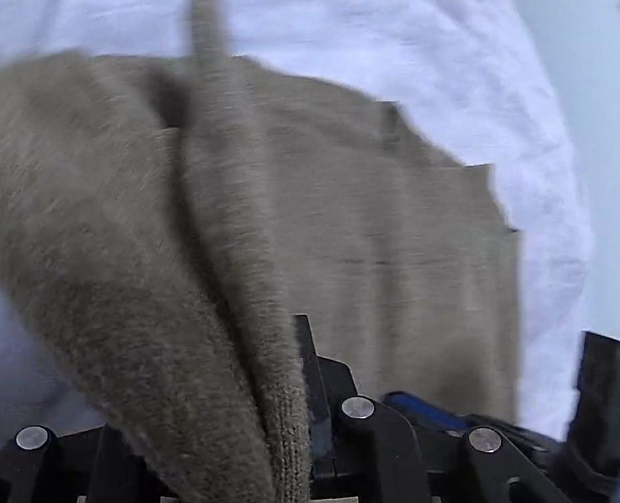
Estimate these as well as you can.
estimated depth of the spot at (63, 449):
7.0 centimetres.
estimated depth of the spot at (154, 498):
6.2 centimetres.
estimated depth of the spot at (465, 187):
33.5 centimetres.
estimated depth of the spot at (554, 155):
48.3 centimetres.
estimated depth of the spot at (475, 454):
7.0 centimetres.
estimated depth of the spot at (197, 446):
6.9 centimetres.
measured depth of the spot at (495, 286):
35.4 centimetres.
